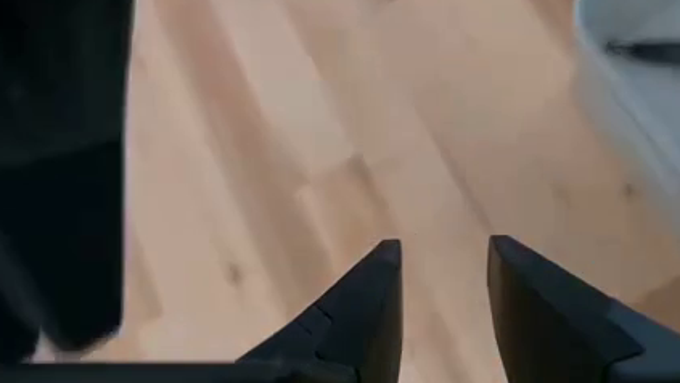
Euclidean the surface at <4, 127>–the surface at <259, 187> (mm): 236
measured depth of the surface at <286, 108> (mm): 328
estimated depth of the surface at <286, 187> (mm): 318
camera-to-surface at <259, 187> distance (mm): 323
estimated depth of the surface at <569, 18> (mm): 285
